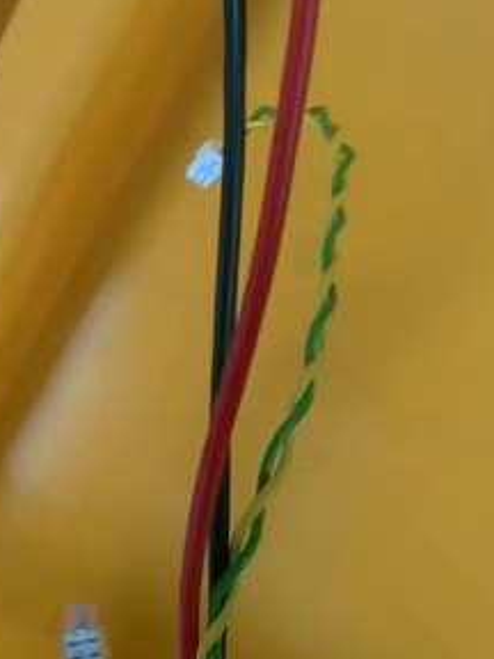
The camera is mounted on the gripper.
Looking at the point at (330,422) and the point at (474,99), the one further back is the point at (330,422).
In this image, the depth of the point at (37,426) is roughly 23.1 cm.
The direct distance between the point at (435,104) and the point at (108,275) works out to 8.2 cm.
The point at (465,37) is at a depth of 18.7 cm.
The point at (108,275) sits 21.4 cm from the camera.
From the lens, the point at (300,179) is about 20.1 cm away.
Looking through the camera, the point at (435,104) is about 19.3 cm away.
